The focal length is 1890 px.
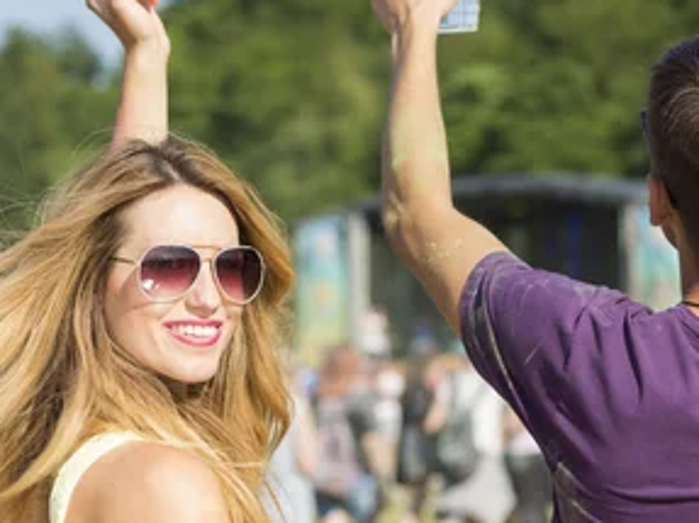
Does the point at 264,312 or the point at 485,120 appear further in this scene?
the point at 485,120

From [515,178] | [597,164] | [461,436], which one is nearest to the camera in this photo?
[461,436]

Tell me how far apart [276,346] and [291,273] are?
13 centimetres

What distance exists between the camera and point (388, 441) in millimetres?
15879

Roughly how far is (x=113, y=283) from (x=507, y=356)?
2.09 feet

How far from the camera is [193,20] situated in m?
68.4

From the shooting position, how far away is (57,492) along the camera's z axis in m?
2.33

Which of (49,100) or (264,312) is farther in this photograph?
(49,100)

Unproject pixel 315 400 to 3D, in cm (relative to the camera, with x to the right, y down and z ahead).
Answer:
(-25, 100, 1374)

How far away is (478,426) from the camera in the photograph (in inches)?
502

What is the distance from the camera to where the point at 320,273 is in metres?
41.9

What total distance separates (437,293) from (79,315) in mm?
554

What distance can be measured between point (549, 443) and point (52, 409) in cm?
72

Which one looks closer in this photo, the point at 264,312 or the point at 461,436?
the point at 264,312

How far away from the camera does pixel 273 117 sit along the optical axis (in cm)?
5827

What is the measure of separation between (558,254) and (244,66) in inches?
721

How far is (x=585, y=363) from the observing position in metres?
2.17

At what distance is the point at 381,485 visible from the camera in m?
14.3

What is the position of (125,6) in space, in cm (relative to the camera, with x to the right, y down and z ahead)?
(-36, -42, 311)

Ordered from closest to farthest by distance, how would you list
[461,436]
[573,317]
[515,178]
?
1. [573,317]
2. [461,436]
3. [515,178]

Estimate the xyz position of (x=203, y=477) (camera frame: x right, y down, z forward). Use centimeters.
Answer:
(-17, 25, 224)

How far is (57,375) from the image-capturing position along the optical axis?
8.48 ft

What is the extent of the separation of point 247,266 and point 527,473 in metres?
10.3
